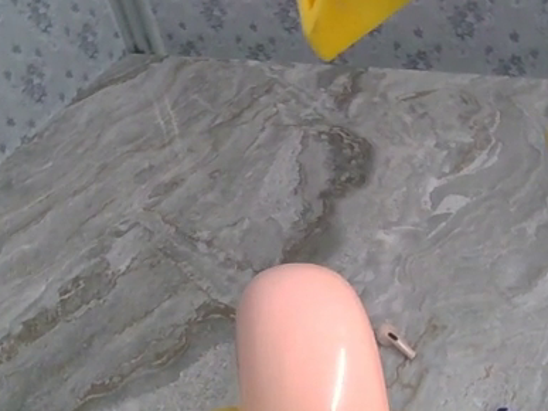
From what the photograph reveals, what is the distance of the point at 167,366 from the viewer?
40.4cm

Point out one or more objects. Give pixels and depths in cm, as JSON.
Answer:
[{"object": "desk", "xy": [133, 257], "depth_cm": 49.8}]

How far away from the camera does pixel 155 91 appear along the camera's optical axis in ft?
2.389

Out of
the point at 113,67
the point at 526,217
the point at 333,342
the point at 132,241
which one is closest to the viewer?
the point at 333,342

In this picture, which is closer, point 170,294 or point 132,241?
point 170,294

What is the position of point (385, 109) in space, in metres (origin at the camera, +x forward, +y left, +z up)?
(0.610, -0.123, 0.104)

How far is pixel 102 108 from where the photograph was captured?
2.354 ft

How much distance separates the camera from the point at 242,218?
0.512 metres

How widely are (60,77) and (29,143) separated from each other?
0.126 m

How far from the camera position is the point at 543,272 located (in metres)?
0.407

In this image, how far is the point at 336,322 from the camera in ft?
0.242

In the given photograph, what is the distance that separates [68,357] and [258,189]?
0.226 metres

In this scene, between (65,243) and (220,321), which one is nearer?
(220,321)

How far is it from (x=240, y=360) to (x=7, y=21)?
2.357 feet

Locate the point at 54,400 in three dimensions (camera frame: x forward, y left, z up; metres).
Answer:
(0.398, 0.157, -0.140)

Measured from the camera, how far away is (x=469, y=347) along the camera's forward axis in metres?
0.370

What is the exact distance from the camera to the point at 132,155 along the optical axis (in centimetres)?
62.5

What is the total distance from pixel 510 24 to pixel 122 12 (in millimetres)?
536
